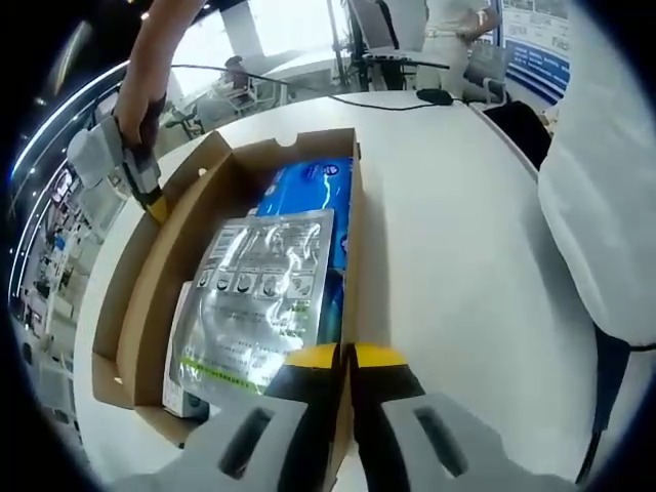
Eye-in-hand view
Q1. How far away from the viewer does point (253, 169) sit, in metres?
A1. ~0.238 m

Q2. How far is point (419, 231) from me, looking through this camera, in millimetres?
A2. ~232 mm

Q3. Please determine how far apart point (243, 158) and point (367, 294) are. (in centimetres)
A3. ~21.0 cm

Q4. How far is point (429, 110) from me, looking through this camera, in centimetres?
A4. ~40.8 cm

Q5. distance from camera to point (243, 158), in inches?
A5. ~8.9 in

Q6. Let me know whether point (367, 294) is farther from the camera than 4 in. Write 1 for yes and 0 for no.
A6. 1

